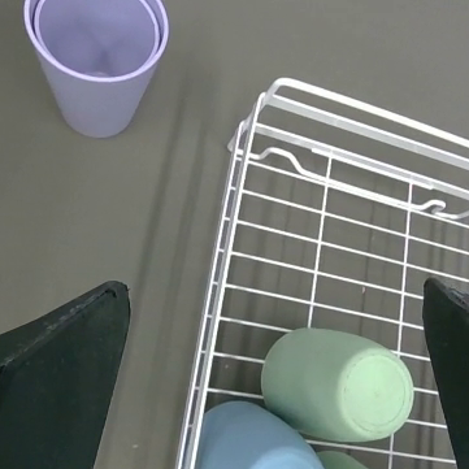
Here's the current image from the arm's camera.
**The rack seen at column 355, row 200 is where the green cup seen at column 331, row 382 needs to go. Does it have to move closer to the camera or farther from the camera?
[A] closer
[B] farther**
B

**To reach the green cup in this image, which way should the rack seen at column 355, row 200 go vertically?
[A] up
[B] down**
B

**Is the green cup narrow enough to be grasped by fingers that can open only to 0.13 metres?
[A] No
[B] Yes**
B

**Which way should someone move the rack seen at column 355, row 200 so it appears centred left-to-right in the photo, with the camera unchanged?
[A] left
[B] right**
A

